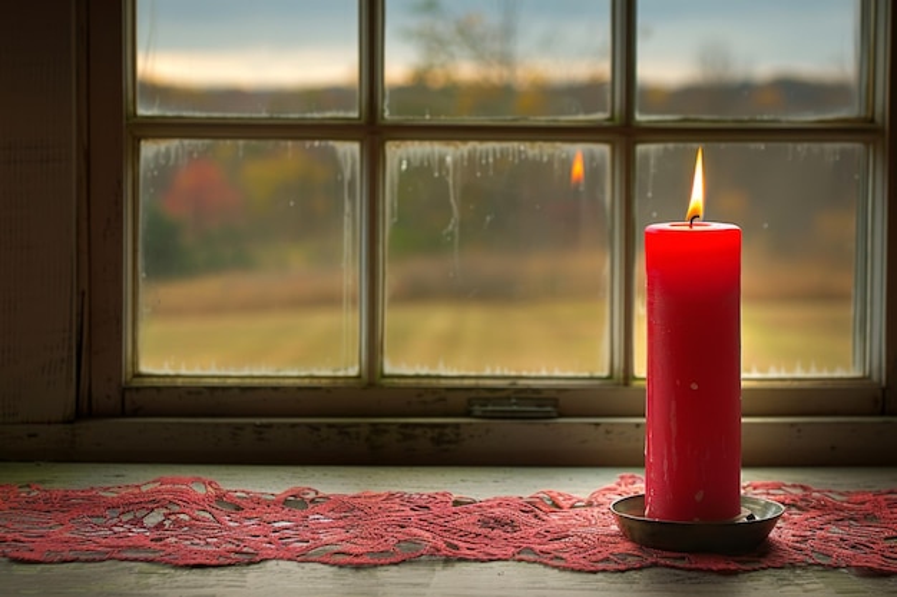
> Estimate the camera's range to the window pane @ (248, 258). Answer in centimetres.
It's roughly 180.8 centimetres from the lens.
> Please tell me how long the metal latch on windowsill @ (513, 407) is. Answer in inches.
About 2.9 inches, I think.
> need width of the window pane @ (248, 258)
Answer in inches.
About 7.7 inches, judging by the image.
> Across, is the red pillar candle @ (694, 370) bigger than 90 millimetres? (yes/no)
no
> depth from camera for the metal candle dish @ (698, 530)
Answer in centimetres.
About 147.5 centimetres.
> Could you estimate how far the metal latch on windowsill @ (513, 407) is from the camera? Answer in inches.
Estimated at 70.7 inches.
